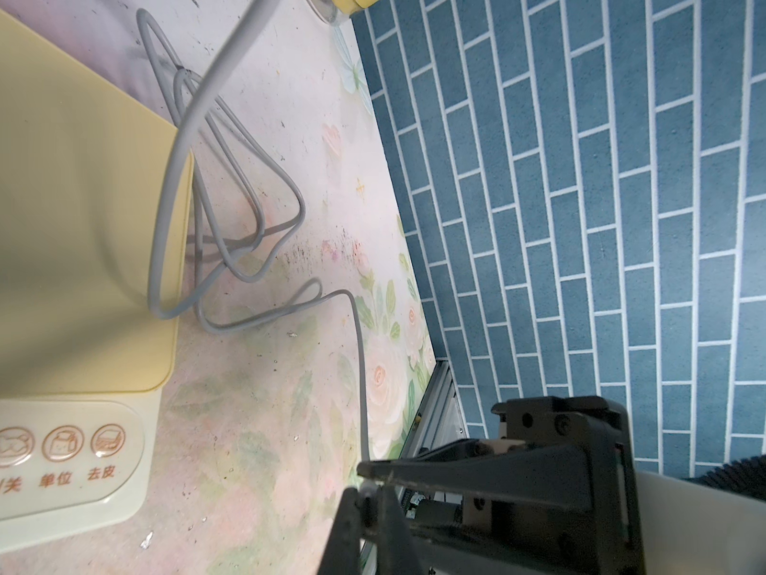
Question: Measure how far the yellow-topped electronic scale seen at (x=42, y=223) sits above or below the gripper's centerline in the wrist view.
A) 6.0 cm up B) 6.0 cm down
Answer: A

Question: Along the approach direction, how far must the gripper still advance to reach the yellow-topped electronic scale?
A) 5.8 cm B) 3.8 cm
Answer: A

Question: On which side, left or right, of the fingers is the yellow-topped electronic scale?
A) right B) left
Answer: B

